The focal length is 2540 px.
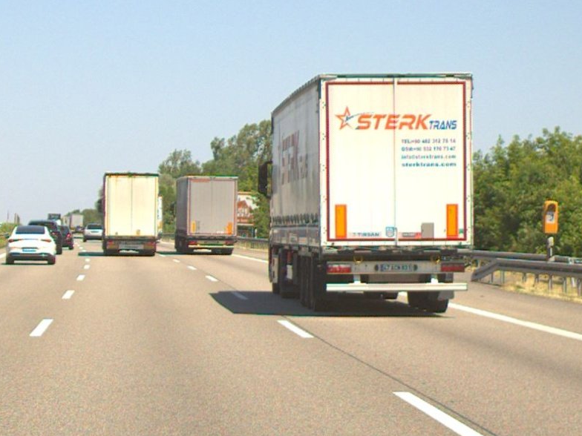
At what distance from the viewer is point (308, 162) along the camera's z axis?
51.4m

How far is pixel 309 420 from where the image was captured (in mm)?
19566

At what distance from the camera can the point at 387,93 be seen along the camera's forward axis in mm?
41447

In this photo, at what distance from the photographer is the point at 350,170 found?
41.2 metres

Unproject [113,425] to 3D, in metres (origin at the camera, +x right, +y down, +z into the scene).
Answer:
(-1.32, 1.53, 18.80)

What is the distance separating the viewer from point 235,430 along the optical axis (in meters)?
18.6

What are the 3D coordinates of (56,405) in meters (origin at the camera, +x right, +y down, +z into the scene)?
(-1.90, 1.50, 20.47)

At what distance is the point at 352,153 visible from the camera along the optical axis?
41110 millimetres

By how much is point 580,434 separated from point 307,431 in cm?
198

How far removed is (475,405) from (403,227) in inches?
781

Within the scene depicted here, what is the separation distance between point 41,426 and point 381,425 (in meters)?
2.57

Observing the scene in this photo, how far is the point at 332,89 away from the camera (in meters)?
44.4

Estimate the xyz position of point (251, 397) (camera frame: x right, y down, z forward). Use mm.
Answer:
(-344, 1533, 21870)

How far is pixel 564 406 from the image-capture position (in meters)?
21.5

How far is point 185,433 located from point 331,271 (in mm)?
29297

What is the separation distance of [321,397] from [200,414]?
8.07ft

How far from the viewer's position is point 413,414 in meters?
20.1
